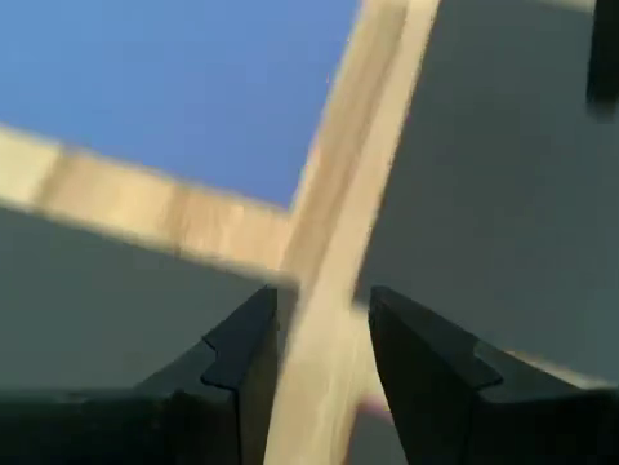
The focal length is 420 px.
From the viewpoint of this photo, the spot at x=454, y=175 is 216 millimeters away.
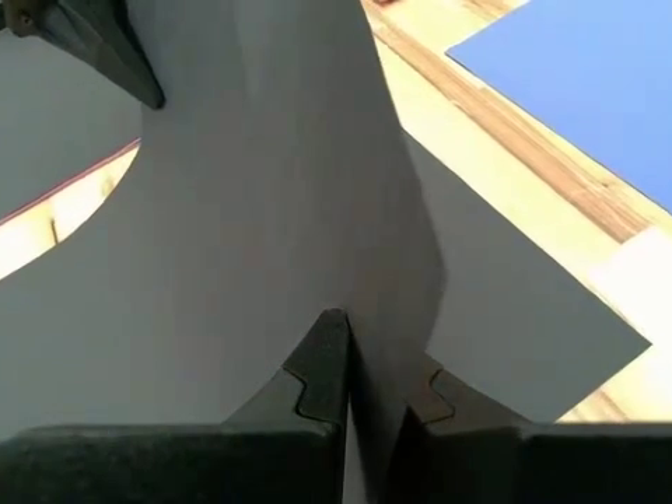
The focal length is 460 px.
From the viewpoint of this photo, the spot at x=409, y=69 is 295 millimeters away.
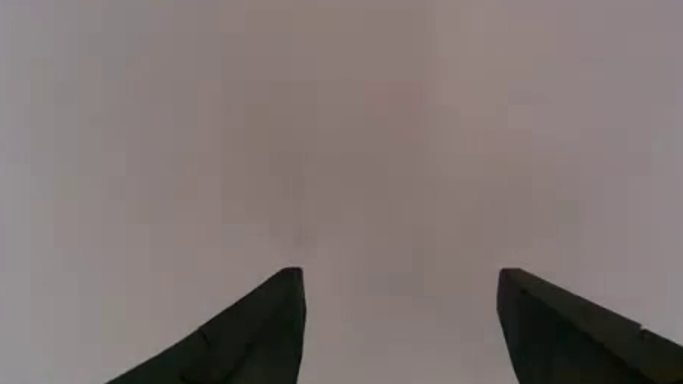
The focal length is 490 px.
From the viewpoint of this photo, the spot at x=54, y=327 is 123 millimeters away.
